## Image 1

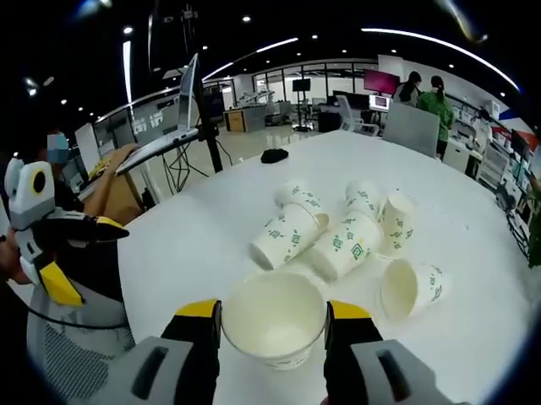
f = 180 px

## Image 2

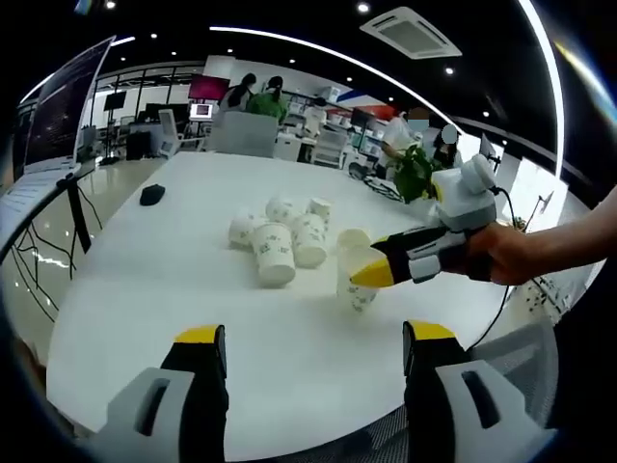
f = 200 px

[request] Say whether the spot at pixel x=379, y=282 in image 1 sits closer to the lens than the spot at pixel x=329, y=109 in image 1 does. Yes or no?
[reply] Yes
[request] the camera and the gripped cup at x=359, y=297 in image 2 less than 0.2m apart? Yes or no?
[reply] No
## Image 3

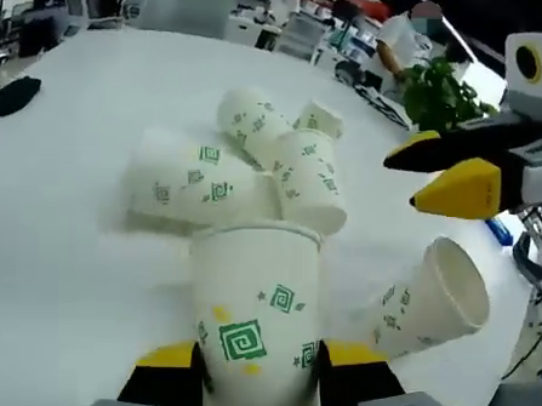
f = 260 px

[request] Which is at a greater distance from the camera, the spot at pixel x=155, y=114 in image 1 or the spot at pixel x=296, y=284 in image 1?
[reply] spot at pixel x=155, y=114 in image 1
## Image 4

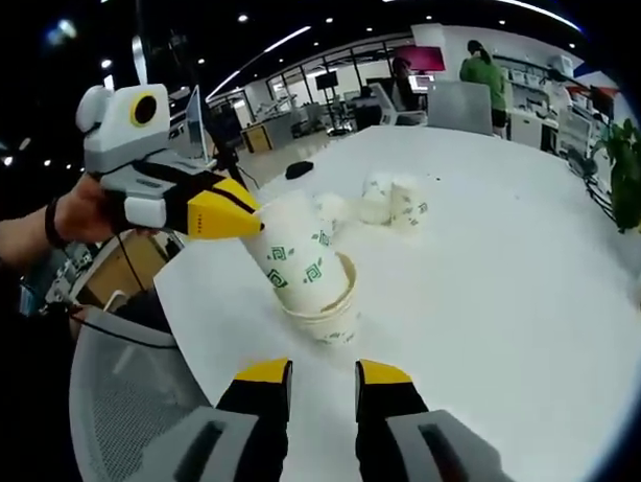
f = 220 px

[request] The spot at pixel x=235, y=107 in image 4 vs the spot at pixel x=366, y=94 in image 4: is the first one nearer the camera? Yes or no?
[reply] No
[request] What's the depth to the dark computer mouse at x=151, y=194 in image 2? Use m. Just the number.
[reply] 0.40
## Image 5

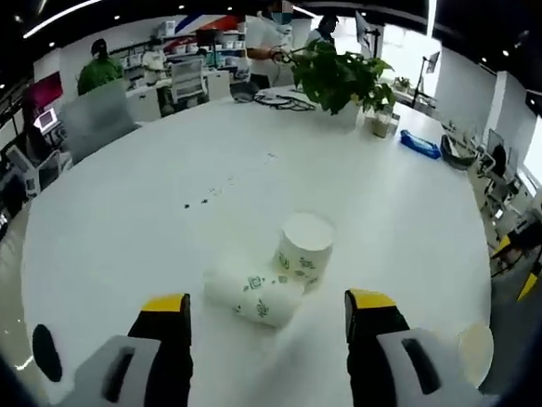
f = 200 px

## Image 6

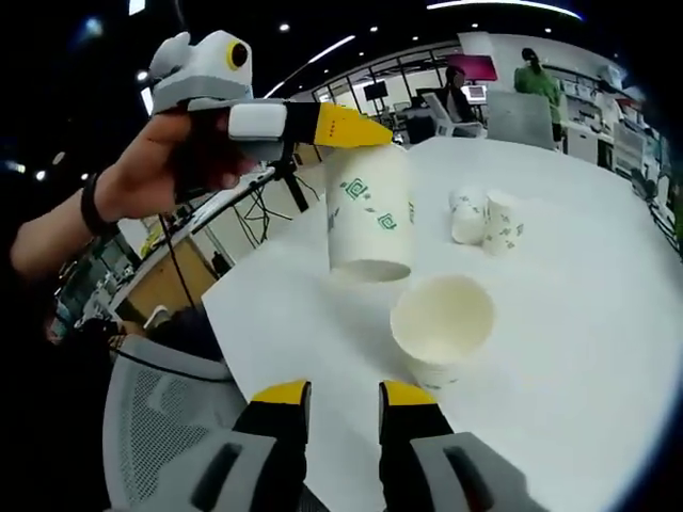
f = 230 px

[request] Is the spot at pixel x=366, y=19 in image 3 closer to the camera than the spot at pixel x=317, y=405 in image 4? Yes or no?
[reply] No
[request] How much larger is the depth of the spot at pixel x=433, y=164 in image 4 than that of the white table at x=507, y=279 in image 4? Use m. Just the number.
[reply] 0.31
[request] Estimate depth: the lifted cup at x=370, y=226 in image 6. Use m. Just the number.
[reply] 0.12
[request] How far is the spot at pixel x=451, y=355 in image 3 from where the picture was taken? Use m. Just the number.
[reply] 0.19
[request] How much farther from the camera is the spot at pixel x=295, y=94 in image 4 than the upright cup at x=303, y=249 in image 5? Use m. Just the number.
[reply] 4.46
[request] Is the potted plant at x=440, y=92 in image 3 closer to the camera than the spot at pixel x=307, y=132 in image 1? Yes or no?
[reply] Yes
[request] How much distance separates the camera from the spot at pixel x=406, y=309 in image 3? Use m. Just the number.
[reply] 0.15
